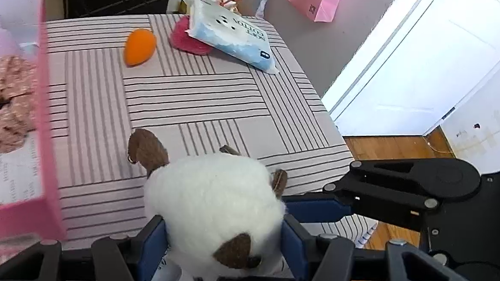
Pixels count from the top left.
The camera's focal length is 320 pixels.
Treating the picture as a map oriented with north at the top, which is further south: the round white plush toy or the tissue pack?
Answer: the round white plush toy
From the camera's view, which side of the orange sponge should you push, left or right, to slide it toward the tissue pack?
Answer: left
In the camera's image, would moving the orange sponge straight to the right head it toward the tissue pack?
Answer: yes
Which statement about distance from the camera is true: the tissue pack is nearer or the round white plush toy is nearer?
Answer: the round white plush toy is nearer
